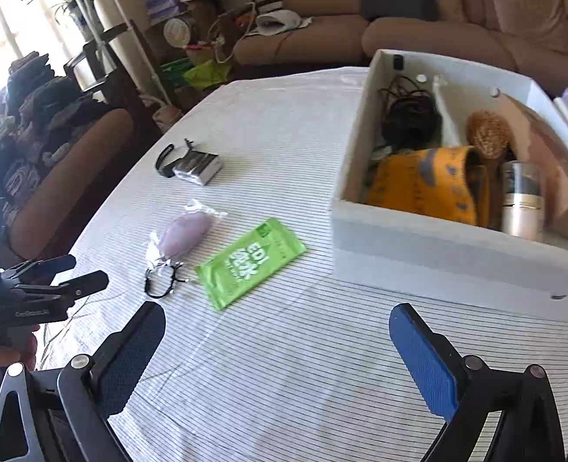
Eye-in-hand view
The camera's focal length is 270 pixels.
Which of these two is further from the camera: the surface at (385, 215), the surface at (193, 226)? The surface at (193, 226), it's more distant.
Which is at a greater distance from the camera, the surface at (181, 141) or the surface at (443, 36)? The surface at (443, 36), by depth.
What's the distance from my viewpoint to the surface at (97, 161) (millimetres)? Depth: 815 millimeters.
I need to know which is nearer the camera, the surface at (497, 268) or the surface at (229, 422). The surface at (497, 268), it seems.
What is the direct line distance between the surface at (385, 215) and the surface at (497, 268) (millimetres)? Estimated: 102 millimeters.
